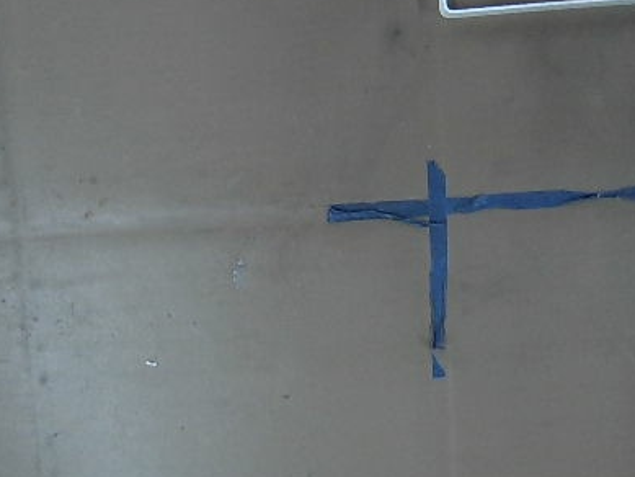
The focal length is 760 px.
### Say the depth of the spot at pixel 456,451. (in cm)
46.4cm

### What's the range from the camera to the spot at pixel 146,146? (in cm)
44.5cm

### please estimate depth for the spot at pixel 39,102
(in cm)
44.2cm

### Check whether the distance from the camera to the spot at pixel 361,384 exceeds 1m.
No

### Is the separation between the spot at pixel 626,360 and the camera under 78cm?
Yes

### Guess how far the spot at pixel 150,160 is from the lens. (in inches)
17.5in

